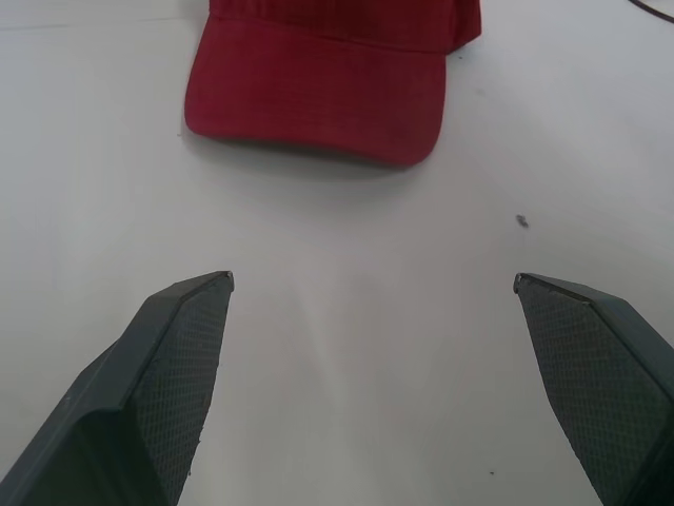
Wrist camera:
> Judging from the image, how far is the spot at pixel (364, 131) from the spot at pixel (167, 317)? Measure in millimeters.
It comes to 182 millimeters.
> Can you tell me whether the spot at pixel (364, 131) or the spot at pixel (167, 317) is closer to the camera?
That would be the spot at pixel (167, 317).
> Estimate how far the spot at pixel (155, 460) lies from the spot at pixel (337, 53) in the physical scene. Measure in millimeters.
That's roughly 248 millimeters.
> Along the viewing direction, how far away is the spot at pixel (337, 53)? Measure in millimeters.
About 254 millimeters.
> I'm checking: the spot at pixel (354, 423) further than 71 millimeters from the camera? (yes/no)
Yes.
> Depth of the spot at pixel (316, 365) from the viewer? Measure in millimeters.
The depth is 163 millimeters.
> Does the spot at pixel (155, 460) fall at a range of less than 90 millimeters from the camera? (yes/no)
Yes.
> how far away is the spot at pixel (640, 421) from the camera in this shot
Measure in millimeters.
I'd estimate 61 millimeters.
